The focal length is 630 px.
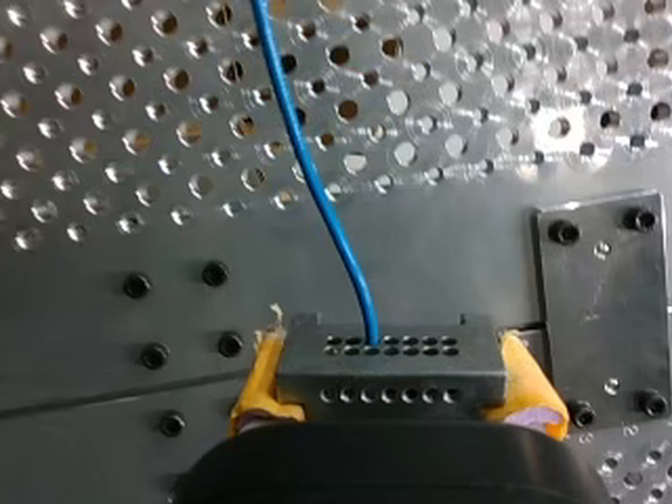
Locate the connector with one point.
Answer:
(393,362)

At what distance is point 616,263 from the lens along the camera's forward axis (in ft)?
0.814

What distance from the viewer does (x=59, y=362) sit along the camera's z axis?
0.864 ft

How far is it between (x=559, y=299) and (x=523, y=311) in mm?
15

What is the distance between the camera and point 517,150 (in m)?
0.244

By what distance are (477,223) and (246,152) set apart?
9.5 centimetres

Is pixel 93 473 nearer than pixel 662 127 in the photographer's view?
No

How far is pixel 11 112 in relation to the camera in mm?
245

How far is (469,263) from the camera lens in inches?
10.00

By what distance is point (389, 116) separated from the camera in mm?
243

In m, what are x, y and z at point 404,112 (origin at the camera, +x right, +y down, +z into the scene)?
(0.026, -0.053, 0.242)

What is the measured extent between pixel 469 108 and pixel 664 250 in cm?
10.0

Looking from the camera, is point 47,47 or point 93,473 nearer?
point 47,47

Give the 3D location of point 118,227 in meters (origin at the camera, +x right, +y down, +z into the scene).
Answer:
(-0.084, -0.009, 0.253)

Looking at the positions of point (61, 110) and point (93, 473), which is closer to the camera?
point (61, 110)

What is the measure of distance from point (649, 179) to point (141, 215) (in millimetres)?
200

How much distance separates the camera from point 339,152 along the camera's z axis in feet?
0.805

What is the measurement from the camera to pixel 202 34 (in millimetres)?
238
